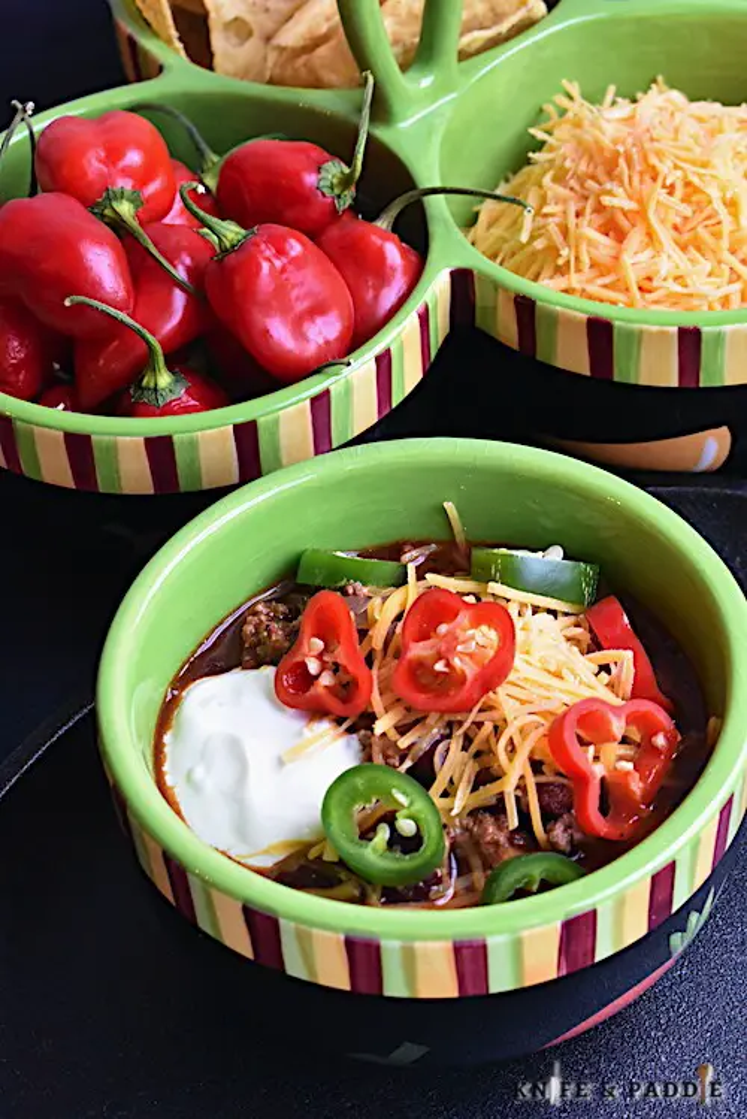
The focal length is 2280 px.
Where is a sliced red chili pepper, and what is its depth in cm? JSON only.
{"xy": [617, 782], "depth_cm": 48.2}
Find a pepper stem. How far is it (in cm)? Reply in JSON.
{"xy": [441, 190], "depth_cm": 62.1}
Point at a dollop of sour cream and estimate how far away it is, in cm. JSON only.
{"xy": [250, 765], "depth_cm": 49.1}
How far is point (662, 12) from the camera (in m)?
0.71
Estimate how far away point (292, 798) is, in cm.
48.6
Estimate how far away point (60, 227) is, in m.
0.58
